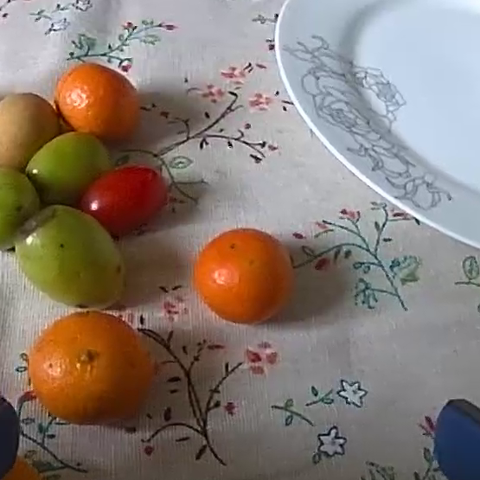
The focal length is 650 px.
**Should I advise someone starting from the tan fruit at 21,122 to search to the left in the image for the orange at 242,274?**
No.

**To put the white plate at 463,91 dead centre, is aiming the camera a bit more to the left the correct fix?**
No.

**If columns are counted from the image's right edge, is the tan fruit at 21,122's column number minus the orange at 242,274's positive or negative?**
Positive.

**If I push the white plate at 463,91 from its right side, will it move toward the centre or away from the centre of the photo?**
Toward the centre.

